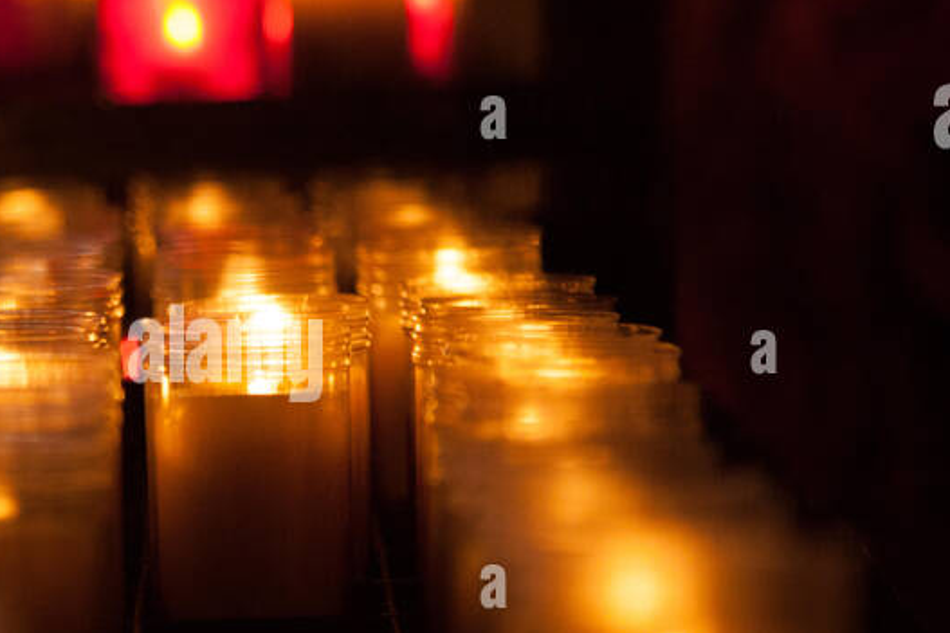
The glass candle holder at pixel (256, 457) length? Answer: 9.5 centimeters
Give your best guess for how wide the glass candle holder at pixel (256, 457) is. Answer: 6.2 centimeters
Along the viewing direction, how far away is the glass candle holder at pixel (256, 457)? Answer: 106.7 centimeters
